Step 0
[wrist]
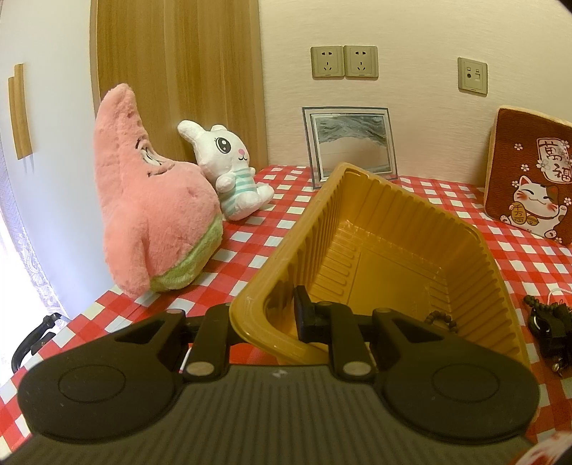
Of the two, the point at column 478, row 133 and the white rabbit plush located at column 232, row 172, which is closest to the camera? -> the white rabbit plush located at column 232, row 172
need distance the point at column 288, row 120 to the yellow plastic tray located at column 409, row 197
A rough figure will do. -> ~493 millimeters
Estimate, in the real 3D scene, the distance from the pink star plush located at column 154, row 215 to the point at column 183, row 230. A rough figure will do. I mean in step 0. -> ~35 millimeters
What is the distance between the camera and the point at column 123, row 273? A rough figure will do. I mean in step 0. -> ~205 millimeters
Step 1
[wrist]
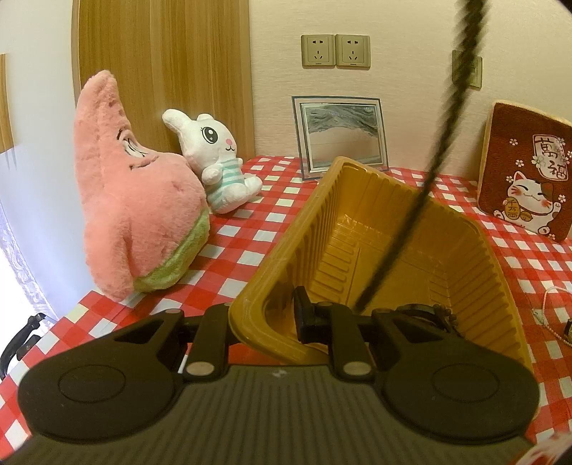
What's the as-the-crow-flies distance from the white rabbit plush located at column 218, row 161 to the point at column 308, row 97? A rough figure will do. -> ~253 millimeters
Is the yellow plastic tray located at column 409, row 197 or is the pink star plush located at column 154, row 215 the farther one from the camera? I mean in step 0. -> the yellow plastic tray
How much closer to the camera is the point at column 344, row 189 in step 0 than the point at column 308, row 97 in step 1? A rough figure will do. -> 179 millimeters
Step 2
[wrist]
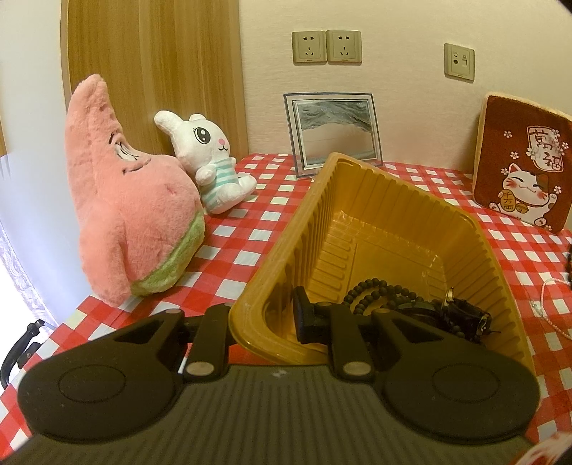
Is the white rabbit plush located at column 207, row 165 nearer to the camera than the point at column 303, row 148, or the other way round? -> the white rabbit plush located at column 207, row 165
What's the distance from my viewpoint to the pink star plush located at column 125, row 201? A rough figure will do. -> ~207 millimeters
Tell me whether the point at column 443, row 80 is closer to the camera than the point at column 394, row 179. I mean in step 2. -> no
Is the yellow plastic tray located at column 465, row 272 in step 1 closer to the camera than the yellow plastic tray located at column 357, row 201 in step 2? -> yes
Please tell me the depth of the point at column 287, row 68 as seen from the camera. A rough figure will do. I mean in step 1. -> ~598 millimeters
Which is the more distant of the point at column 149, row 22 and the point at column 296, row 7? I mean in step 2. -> the point at column 296, row 7
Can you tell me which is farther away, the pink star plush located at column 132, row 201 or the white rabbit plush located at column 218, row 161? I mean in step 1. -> the white rabbit plush
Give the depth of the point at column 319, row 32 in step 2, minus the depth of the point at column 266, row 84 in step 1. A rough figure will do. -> -114 millimeters
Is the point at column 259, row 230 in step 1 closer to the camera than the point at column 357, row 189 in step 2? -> no
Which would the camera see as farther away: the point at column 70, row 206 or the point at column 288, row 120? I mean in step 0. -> the point at column 288, row 120
